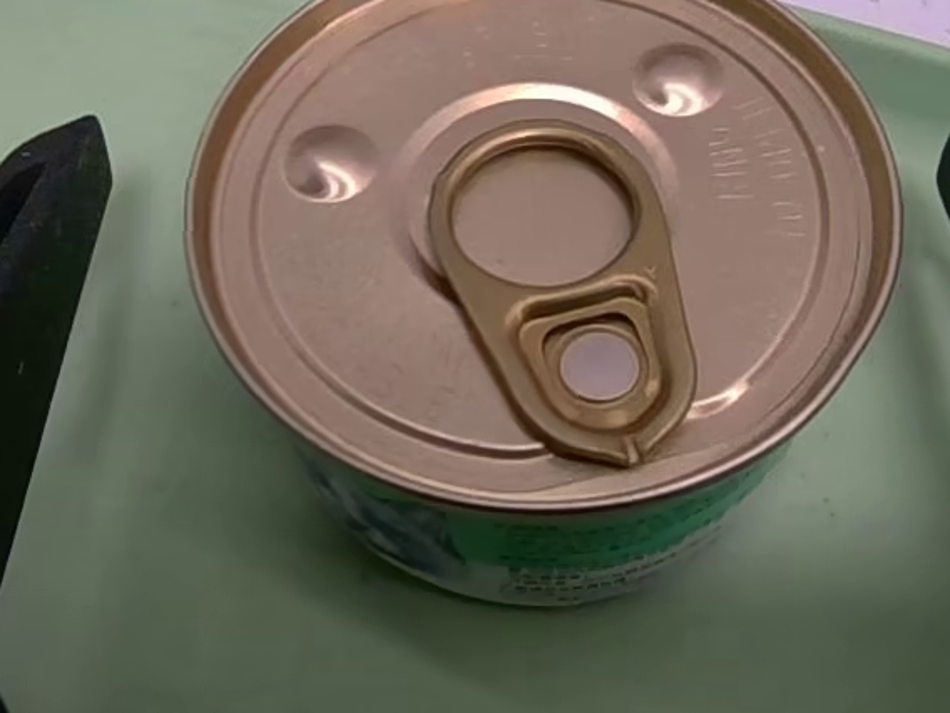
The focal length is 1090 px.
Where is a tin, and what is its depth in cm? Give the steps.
Pixel: (547, 193)
Opposite edges: (279, 27), (780, 447)
Size in the image = sqrt((780 - 279)^2 + (447 - 27)^2) = 654 px
Physical size ≈ 6.3 cm
Distance = focal length * physical size / size in the image = 1090 * 6.3 / 654 = 10.5 cm
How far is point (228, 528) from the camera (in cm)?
12.7
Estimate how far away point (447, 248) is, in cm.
9.7
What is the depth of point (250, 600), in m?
0.12
